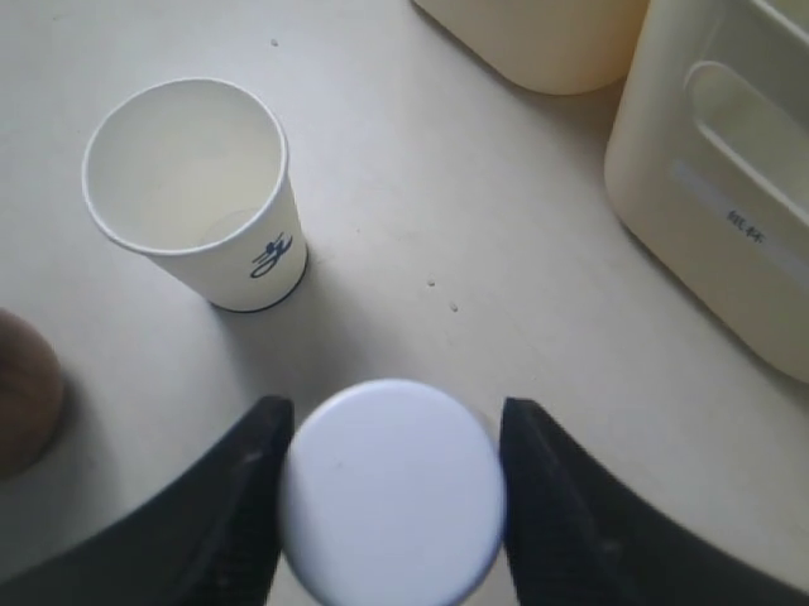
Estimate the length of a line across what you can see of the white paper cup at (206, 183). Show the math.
Actual size ≈ 9.3 cm
Edge pixels: (105, 119), (306, 246)
Apparent size = √((306 − 105)² + (246 − 119)²) = 238 px
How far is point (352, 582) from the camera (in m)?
0.094
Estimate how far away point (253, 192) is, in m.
0.297
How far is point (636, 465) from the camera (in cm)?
25.2
